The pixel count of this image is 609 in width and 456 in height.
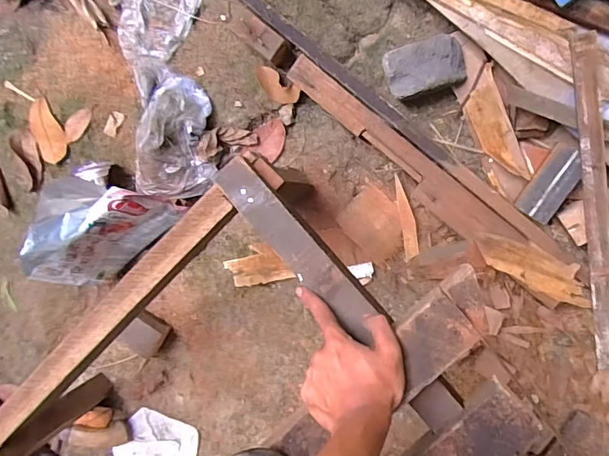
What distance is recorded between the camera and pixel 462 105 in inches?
28.59

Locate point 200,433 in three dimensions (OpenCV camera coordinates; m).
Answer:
(-0.189, 0.374, 0.864)

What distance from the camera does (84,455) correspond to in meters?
0.90

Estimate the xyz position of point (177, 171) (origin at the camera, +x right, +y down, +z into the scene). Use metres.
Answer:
(-0.219, -0.099, 0.822)

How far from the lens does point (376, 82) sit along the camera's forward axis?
2.487ft

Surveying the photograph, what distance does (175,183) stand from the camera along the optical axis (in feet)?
2.71

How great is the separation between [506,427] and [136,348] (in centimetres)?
62.3

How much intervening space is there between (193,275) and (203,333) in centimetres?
10.5

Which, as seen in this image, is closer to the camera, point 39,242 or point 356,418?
point 356,418

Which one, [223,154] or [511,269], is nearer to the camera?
[511,269]

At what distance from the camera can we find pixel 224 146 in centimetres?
80.9

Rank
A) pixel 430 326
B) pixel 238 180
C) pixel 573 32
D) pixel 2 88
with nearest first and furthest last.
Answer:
pixel 430 326 → pixel 238 180 → pixel 573 32 → pixel 2 88

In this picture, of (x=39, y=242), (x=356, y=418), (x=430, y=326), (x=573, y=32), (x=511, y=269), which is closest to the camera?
(x=356, y=418)

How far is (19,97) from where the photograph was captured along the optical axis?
88.5 centimetres

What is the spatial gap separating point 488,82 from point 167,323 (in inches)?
27.05

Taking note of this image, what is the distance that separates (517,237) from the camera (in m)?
0.71

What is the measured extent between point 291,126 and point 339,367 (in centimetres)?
46.6

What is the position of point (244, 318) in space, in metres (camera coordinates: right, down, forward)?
(-0.105, 0.162, 0.838)

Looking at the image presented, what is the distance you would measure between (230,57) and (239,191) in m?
0.39

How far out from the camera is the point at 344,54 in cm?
76.7

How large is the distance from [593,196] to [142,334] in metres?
0.75

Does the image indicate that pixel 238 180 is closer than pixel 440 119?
Yes

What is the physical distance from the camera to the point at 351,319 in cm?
51.0
